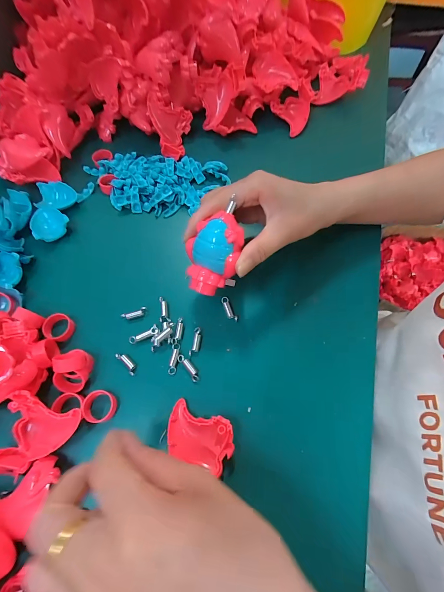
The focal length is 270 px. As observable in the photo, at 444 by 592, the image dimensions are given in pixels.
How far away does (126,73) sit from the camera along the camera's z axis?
32.2 centimetres

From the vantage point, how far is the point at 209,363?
256mm

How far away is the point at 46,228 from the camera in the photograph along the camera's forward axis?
0.312 meters

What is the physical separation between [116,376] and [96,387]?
1.9cm

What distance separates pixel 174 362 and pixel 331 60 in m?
0.500

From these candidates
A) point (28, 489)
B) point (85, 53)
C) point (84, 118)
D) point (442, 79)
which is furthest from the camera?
point (442, 79)

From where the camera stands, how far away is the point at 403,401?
0.699 feet

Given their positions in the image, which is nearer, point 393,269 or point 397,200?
point 397,200

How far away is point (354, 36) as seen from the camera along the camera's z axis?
1.435ft

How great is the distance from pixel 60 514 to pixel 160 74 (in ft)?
1.390

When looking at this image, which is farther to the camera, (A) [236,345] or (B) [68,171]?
(B) [68,171]

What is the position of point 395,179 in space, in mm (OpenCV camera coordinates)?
(171, -115, 270)

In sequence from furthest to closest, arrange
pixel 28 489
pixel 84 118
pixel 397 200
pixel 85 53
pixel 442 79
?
1. pixel 442 79
2. pixel 84 118
3. pixel 85 53
4. pixel 397 200
5. pixel 28 489

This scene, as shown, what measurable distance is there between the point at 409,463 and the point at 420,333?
0.307 ft

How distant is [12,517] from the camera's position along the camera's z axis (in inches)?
7.51

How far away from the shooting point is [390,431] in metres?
0.221

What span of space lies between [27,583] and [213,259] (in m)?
0.200

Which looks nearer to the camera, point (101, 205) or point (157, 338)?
point (157, 338)

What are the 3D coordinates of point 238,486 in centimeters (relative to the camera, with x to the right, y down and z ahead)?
(1.3, 14.6, 21.1)

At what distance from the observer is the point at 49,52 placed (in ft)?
1.022

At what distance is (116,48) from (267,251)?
1.075 ft

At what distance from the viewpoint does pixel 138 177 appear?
1.064ft

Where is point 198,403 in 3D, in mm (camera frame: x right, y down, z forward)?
(-21, 95, 243)
